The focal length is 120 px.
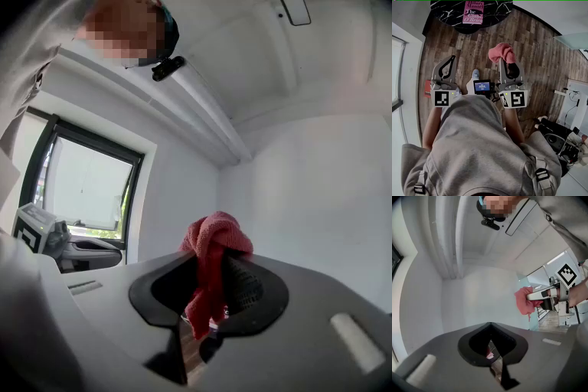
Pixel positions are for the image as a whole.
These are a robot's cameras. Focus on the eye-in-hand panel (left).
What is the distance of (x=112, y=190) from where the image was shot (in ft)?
3.600

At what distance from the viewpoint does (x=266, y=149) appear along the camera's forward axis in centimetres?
125.8

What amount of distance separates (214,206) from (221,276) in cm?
152.6

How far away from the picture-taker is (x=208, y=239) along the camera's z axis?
0.308ft

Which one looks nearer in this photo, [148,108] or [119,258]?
[119,258]

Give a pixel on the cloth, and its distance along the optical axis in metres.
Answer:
(212, 264), 0.097 metres

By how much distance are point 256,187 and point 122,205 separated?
1.533 meters

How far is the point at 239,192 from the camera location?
142.8cm

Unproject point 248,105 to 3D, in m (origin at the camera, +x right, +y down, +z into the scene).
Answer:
(0.909, -1.652, 1.633)

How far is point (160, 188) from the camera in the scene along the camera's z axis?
0.983 m

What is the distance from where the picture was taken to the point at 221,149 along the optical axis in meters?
1.287

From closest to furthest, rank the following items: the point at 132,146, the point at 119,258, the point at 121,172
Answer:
the point at 119,258, the point at 132,146, the point at 121,172

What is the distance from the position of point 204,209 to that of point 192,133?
87.2 cm

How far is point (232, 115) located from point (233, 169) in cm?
123.3

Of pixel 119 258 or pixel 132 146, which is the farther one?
pixel 132 146

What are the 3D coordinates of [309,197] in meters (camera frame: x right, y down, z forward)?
(1.070, 0.015, 0.799)

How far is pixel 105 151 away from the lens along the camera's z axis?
2.998 feet

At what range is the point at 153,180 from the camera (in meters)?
0.939
